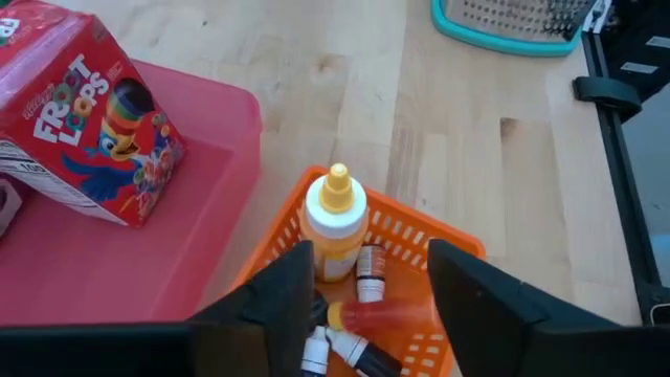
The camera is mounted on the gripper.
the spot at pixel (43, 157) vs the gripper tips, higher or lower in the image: higher
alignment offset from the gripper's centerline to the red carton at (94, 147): left 0.144 metres, up 0.015 metres
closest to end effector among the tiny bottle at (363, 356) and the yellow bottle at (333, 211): the yellow bottle
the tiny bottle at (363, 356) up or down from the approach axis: down
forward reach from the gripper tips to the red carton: 0.085 metres
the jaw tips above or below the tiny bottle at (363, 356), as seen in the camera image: above
